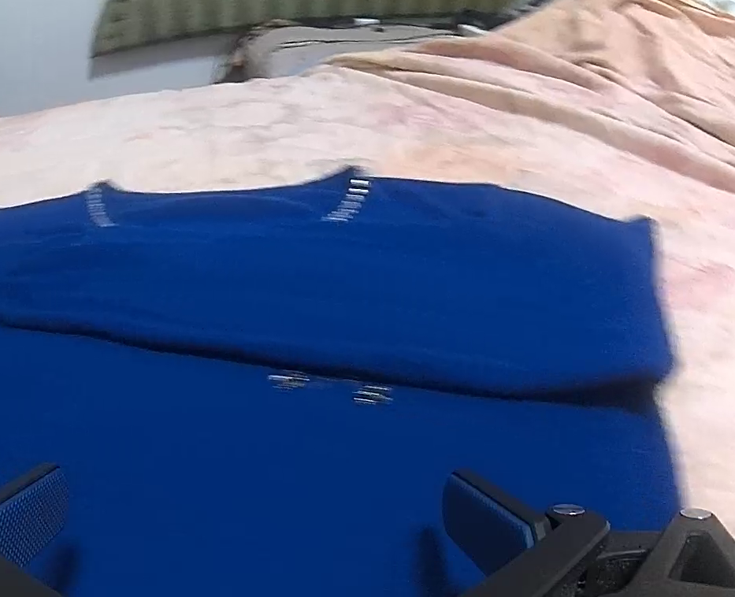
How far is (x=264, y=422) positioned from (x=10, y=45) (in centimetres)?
147.7

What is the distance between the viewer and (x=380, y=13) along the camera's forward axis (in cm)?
140.1

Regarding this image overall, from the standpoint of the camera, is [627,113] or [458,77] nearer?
[627,113]

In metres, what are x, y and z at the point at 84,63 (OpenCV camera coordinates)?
(-0.693, -0.616, 1.280)

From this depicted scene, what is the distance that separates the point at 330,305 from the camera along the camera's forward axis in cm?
25.9

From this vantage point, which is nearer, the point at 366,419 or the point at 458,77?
the point at 366,419

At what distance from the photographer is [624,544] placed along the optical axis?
8.6 centimetres

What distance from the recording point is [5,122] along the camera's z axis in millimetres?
645

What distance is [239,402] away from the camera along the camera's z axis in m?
0.213

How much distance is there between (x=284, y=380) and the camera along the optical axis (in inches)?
8.81

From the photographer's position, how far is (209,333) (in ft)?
0.795

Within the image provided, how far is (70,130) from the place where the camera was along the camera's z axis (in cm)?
56.5

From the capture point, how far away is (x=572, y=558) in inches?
3.03

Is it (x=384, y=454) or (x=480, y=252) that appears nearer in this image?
(x=384, y=454)

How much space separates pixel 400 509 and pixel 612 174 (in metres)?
0.317

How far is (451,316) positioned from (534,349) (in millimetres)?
40

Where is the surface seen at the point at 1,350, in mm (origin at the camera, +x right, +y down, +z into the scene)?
(-171, 23, 236)

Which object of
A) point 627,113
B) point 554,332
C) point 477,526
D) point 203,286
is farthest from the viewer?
point 627,113

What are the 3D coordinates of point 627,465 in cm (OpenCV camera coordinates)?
(9.2, 5.6, 18.4)

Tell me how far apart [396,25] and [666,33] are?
880 mm

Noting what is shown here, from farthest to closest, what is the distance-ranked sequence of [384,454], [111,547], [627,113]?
[627,113]
[384,454]
[111,547]

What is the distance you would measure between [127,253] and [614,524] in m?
0.276

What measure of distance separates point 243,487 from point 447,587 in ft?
0.240
